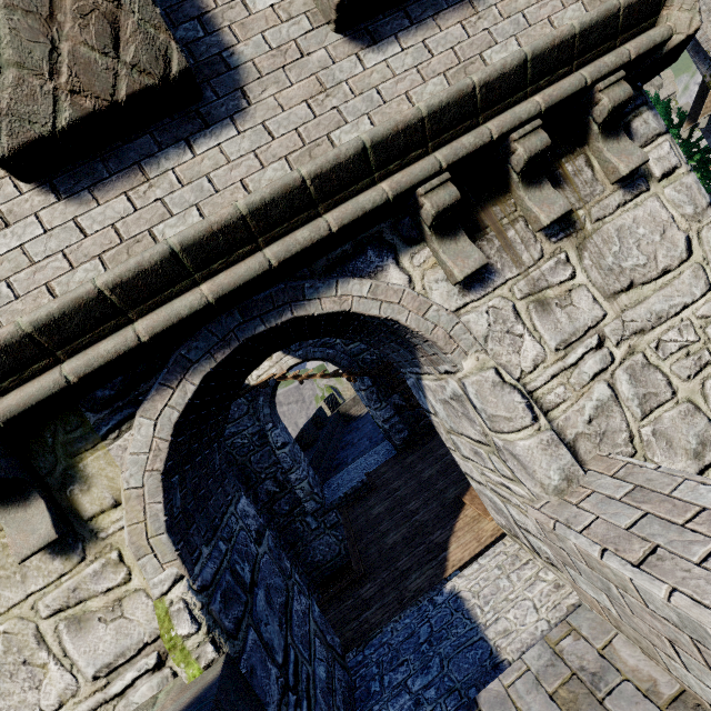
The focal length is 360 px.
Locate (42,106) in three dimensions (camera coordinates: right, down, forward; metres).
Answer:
(-1.89, -1.51, 2.15)

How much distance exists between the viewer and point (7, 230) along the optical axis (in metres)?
2.38

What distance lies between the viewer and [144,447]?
278 centimetres

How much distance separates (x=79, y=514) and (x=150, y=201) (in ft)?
8.00

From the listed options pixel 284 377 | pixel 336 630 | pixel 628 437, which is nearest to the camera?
pixel 628 437

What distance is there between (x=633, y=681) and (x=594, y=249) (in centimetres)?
356

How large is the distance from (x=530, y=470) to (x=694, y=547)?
1.15m

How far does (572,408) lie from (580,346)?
602 millimetres

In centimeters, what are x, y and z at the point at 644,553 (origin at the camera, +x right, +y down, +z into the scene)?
(183, 126, 225)

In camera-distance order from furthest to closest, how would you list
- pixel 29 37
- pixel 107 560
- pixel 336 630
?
pixel 336 630
pixel 107 560
pixel 29 37

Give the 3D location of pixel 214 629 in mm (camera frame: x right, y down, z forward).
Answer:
(-1081, 2106, 2734)

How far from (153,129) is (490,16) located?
2862 millimetres

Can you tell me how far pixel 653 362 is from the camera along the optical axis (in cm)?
352

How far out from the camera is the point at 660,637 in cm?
229

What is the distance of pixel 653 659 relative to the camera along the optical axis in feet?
8.47

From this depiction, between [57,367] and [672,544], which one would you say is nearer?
[672,544]

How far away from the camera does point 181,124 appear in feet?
8.42

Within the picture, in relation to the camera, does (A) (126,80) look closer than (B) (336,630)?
Yes

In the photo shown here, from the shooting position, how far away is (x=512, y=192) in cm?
338

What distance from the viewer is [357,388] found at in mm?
11977

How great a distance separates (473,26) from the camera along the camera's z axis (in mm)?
2930

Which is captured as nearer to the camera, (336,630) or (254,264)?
(254,264)

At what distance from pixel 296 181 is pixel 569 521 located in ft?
11.1
